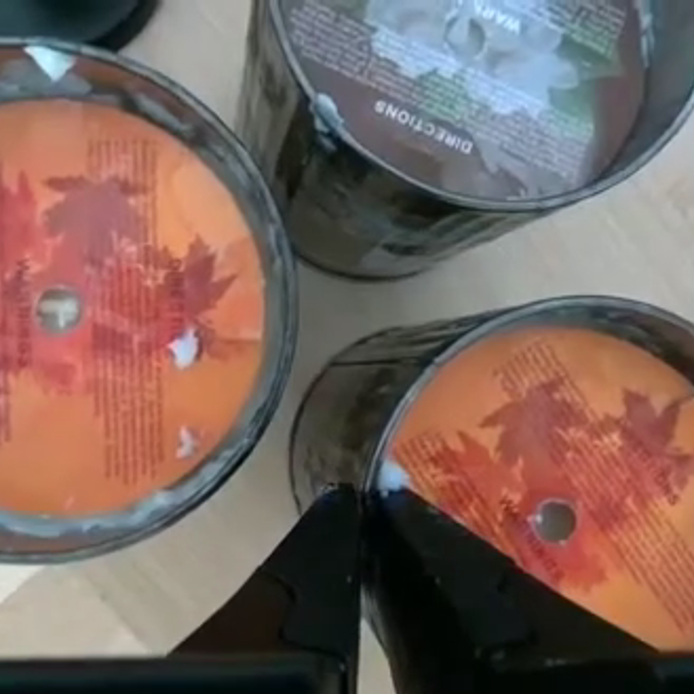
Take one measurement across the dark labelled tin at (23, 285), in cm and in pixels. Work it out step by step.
Actual size ≈ 7.6 cm
Endpoints: (23, 41), (23, 560)
Size in pixels = 560 - 41 = 519 px
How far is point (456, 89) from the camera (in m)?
0.113
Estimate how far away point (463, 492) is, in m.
0.123
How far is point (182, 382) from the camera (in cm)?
11.5
